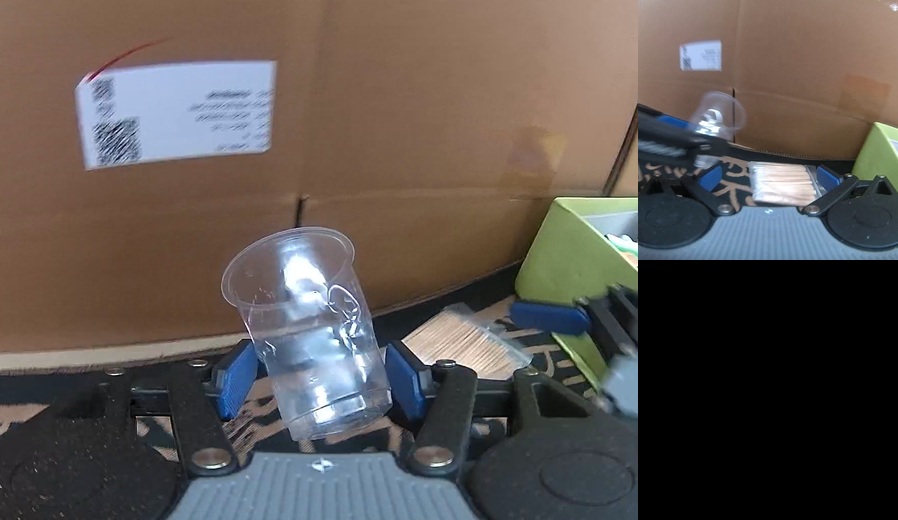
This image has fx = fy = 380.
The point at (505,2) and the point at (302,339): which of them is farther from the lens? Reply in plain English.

The point at (505,2), I'd say.

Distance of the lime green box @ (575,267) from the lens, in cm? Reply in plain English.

23.1 cm from the camera.

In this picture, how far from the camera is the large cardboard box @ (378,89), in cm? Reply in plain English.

Maybe 16.0 cm.

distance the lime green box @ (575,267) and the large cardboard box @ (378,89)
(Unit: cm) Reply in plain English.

approx 19.5 cm

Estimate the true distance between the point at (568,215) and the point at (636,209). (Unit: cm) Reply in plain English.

About 16.5 cm apart.

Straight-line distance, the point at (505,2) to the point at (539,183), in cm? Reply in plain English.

About 14.4 cm.

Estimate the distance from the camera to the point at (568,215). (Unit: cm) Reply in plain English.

Estimated at 22.9 cm.

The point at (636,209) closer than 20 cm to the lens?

No.

